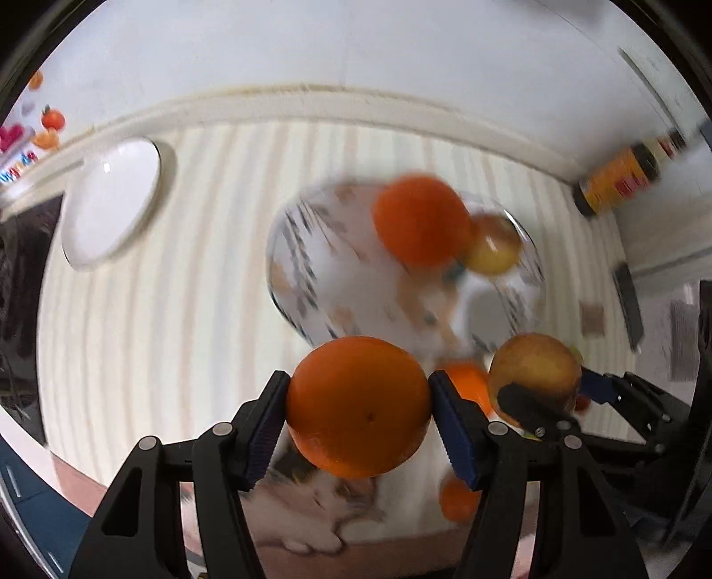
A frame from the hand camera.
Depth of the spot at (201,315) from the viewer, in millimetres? about 225 millimetres
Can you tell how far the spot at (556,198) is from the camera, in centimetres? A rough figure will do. about 31 centimetres
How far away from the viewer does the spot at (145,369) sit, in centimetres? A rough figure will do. about 21 centimetres
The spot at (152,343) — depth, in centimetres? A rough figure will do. about 21 centimetres
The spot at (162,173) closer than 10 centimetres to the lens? no
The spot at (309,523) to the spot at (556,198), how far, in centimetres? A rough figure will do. about 53 centimetres
